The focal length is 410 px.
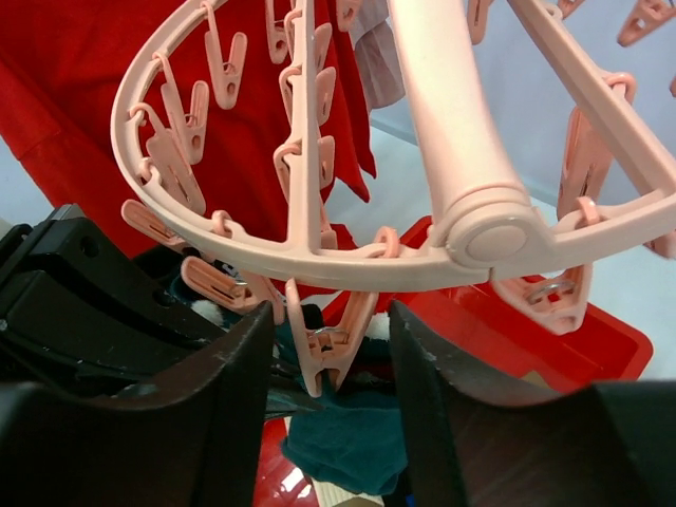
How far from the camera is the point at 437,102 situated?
0.13 metres

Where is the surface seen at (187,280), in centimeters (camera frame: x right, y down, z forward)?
(-6.3, 1.1, 17.4)

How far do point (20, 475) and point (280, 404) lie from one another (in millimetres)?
144

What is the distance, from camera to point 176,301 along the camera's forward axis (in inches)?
6.50

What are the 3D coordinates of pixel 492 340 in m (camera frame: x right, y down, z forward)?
(0.195, 0.107, 0.512)

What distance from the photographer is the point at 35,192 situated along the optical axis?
2.186ft

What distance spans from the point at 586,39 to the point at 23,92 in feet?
1.87

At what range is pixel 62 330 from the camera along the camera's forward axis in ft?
0.41

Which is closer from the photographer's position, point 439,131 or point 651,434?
point 651,434

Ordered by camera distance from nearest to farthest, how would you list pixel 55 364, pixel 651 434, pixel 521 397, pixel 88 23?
pixel 651 434 → pixel 521 397 → pixel 55 364 → pixel 88 23

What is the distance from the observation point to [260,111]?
0.42m

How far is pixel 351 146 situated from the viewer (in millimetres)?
498

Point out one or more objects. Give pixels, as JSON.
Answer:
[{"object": "teal sock", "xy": [355, 437]}]

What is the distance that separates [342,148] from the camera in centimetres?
49.2

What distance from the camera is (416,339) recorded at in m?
0.11

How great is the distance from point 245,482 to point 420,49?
144mm

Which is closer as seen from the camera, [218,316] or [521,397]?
[521,397]

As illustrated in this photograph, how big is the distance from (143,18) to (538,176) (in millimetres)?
579
